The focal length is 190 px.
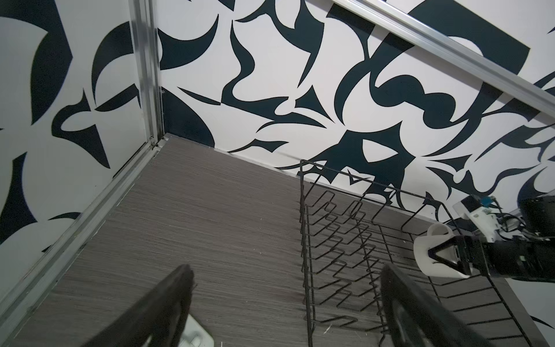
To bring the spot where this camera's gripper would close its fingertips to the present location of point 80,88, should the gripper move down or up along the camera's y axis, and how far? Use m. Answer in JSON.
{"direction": "up", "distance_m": 0.165}

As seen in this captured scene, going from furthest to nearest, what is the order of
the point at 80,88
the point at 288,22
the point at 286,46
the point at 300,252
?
1. the point at 300,252
2. the point at 286,46
3. the point at 288,22
4. the point at 80,88

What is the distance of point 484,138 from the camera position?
0.518 m

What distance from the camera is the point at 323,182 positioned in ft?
2.113

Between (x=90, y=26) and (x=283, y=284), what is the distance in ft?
1.679

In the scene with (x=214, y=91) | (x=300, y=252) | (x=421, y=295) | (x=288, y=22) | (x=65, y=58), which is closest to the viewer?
(x=421, y=295)

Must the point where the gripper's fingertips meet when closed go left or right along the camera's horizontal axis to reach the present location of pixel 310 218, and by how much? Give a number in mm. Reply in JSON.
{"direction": "right", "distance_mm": 67}

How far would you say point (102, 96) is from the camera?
348mm

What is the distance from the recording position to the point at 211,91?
471 millimetres

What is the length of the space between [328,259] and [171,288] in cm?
42.0

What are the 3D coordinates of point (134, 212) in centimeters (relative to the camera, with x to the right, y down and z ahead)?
(-28.3, 8.2, 36.4)

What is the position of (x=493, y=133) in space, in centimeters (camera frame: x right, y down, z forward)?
(54.9, -8.0, 50.7)

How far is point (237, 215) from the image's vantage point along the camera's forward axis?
1.440 ft

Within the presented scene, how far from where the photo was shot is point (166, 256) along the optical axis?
33.8cm

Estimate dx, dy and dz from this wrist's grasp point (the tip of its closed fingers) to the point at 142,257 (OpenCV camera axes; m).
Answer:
(-0.239, 0.093, 0.232)

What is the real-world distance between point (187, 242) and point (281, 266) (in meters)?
0.191

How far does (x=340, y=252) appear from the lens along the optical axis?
1.534 feet

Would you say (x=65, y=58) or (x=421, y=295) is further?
(x=65, y=58)

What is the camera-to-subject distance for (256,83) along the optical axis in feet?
1.490

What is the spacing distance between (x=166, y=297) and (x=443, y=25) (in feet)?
1.776

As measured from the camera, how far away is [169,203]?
400 mm

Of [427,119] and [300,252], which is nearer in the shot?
[300,252]

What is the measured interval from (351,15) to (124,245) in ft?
1.831

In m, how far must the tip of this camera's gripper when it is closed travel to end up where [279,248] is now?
0.349

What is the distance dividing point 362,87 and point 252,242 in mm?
410

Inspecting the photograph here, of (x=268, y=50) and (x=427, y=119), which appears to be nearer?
(x=268, y=50)

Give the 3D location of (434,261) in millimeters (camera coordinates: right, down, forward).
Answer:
(339, 204, 440)
